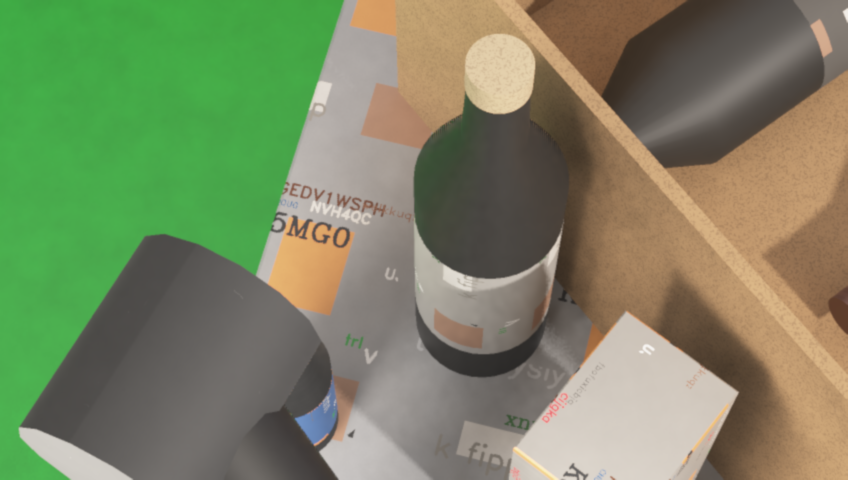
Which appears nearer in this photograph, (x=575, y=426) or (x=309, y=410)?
(x=575, y=426)

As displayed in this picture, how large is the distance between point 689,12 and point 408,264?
21.9 centimetres

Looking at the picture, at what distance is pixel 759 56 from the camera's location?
101.4 centimetres

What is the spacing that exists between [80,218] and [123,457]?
1488 millimetres

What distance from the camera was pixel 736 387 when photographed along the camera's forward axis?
2.960 feet

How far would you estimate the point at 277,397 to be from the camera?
0.617 m

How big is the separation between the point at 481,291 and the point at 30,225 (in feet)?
4.007

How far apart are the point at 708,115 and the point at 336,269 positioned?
0.234 meters

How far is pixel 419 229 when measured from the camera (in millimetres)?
894

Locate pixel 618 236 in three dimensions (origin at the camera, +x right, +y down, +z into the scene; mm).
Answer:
(100, -2, 920)

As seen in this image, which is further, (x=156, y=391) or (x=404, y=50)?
(x=404, y=50)

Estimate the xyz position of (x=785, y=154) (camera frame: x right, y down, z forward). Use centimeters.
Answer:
(21.8, -5.2, 108.2)

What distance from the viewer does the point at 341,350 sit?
1.036 metres

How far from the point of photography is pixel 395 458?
101.0 centimetres

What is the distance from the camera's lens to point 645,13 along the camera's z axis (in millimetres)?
1121

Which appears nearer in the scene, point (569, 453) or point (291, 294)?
point (569, 453)

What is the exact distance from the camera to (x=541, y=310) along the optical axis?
0.975 m
